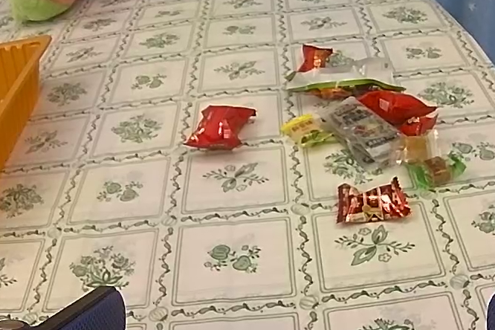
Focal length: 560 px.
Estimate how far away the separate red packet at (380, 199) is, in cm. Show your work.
Physical span ≈ 5.2 cm
Endpoints: (337, 205), (406, 197)
Span in the image = sqrt((406 - 337)^2 + (205 - 197)^2) = 69 px
Depth = focal length * physical span / span in the image = 560 * 5.2 / 69 = 42.2 cm
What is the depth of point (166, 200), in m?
0.443
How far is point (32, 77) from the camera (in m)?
0.548
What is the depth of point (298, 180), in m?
0.453
